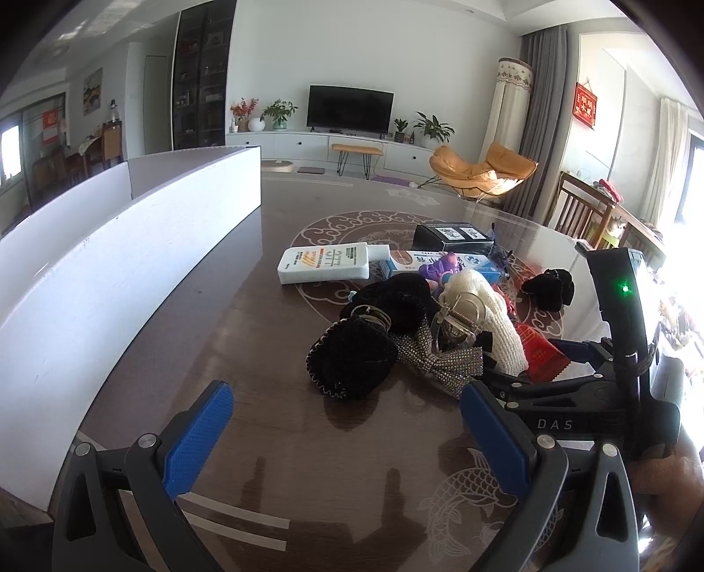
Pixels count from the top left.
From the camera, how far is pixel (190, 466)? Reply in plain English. Pixel (190, 466) lies at roughly 0.064 m from the camera.
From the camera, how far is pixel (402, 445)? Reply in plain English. Pixel (402, 445) lies at roughly 0.149 m from the camera.
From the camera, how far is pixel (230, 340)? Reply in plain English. Pixel (230, 340) lies at roughly 0.197 m from the camera.
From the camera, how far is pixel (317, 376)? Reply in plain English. Pixel (317, 376) lies at roughly 0.165 m from the camera.
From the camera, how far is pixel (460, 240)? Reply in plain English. Pixel (460, 240) lies at roughly 0.307 m from the camera.
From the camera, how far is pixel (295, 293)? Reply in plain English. Pixel (295, 293) lies at roughly 0.247 m from the camera.
